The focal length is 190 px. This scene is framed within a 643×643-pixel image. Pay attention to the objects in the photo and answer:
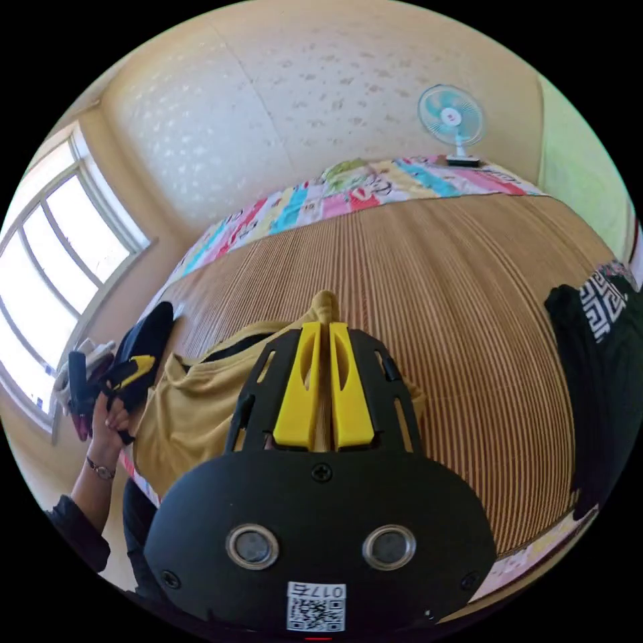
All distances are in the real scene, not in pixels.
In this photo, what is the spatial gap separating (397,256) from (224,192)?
1433mm

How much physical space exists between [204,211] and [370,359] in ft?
5.76

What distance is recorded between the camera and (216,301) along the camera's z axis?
500mm

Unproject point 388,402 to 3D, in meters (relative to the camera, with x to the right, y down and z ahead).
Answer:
(0.027, 0.030, 0.070)

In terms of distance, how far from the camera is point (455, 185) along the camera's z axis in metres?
0.47

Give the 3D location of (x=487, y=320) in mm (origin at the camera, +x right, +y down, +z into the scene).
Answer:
(244, -11, 214)

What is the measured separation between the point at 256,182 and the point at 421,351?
4.724 feet

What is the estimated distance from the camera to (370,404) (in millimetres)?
69

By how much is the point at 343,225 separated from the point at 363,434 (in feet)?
1.85

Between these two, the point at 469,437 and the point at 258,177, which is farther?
the point at 258,177

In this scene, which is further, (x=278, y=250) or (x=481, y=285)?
(x=278, y=250)

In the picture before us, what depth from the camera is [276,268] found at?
478 millimetres

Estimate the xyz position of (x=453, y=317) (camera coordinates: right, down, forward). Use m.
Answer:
(0.194, -0.016, 0.239)

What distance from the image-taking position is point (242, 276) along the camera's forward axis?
0.53 meters

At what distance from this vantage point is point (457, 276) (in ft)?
0.91

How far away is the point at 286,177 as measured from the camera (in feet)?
3.31

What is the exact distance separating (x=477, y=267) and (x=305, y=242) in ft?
1.44

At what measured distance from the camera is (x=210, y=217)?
4.022ft

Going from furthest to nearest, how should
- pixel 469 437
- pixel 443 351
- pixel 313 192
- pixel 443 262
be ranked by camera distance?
1. pixel 313 192
2. pixel 443 262
3. pixel 443 351
4. pixel 469 437

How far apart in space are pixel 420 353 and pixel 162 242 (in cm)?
194.8

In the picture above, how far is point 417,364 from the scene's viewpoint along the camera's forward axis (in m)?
0.22

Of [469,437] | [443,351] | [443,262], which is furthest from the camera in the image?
[443,262]

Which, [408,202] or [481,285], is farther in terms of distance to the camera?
[408,202]
